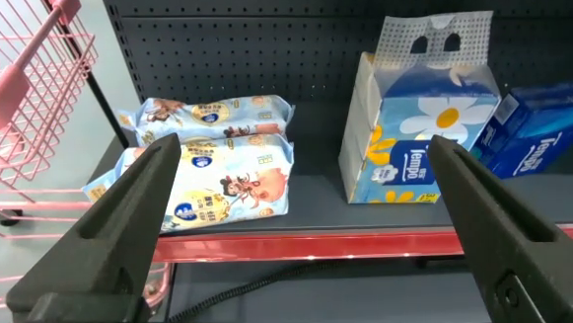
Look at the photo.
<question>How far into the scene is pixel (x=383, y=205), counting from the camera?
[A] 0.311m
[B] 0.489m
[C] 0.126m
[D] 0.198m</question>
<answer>B</answer>
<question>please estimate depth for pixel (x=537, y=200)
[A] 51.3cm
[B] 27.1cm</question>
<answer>A</answer>
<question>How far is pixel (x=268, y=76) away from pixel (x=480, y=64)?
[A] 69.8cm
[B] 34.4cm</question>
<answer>B</answer>
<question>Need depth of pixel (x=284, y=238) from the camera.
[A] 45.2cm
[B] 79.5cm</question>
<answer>A</answer>
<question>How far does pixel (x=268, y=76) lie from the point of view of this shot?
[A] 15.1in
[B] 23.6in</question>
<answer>B</answer>
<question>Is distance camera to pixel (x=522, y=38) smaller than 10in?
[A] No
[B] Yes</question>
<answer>A</answer>
